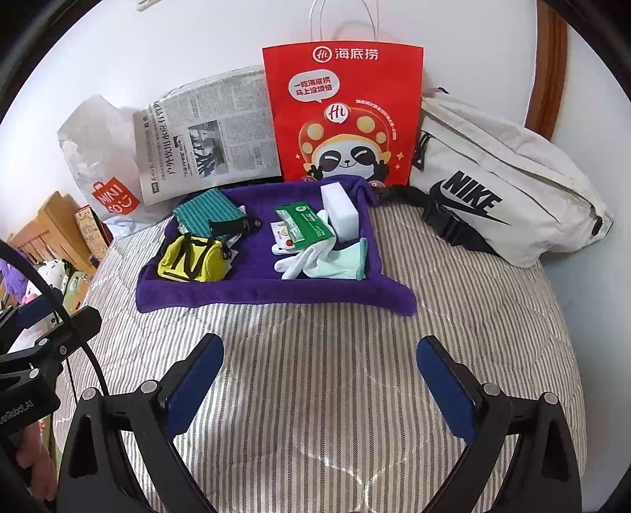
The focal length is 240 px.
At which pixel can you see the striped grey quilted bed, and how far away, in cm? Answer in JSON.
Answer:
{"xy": [323, 355], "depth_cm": 25.6}

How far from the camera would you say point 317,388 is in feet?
0.77

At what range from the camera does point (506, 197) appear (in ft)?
0.85

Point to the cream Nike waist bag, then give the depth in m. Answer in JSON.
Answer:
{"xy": [505, 190], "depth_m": 0.257}

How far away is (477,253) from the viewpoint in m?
0.33

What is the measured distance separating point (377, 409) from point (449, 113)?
40.0 cm

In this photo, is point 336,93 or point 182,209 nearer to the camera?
point 336,93

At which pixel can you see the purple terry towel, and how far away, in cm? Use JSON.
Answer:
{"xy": [252, 292], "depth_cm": 28.4}

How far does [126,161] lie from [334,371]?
1.527 feet

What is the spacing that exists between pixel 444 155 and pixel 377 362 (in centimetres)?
31.3

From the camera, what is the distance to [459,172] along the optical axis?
30.2cm

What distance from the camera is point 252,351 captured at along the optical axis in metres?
0.26

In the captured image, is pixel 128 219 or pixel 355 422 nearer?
pixel 355 422

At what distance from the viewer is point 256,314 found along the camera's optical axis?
29.1 cm

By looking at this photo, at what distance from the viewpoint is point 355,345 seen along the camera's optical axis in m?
0.26

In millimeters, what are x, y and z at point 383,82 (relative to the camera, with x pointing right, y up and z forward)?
(90, 268, 267)

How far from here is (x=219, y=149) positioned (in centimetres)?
36.0

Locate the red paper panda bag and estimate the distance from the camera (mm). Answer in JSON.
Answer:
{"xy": [343, 118], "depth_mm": 319}

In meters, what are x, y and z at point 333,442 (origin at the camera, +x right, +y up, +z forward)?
(0.013, -0.173, 0.195)

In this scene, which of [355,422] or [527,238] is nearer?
[355,422]

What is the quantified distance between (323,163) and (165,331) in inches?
14.11
